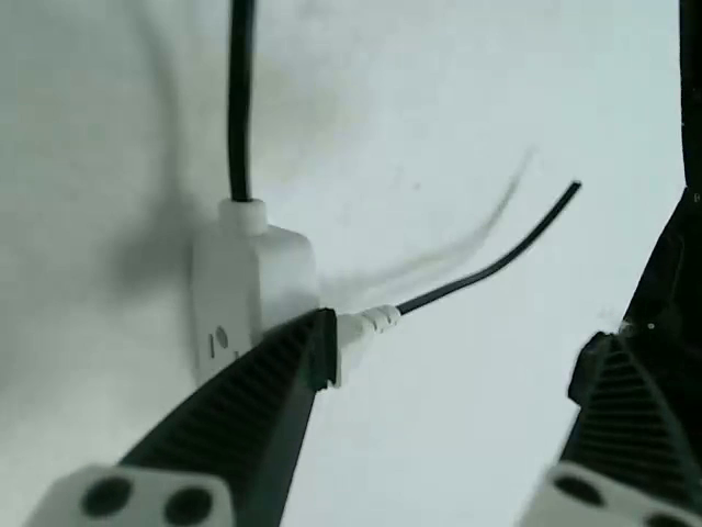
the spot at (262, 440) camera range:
8.9 cm.
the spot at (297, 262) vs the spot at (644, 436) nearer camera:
The spot at (644, 436).
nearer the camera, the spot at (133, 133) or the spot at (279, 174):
The spot at (133, 133).
